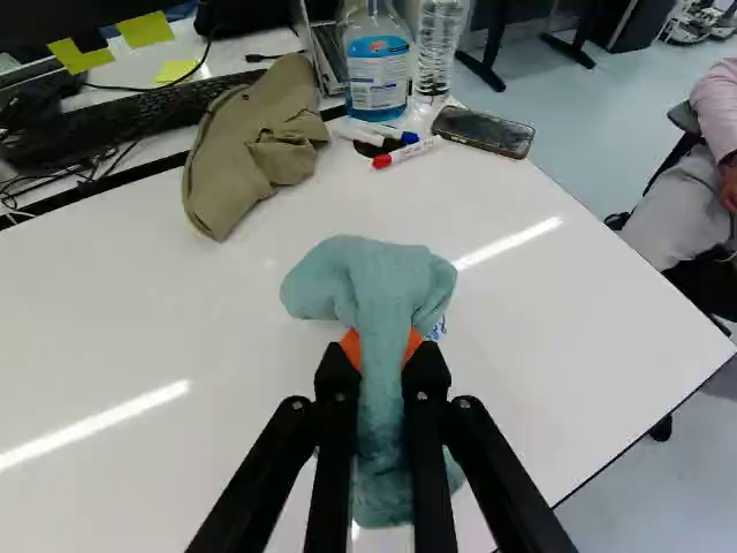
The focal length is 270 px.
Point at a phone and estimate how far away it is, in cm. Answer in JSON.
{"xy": [485, 131], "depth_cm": 45.1}
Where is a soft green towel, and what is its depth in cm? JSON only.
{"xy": [382, 288], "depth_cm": 13.7}
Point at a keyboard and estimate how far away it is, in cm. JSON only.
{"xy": [98, 133], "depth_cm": 41.9}
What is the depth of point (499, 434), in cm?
10.9
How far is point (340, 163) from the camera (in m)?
0.432
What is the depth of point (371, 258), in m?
0.147
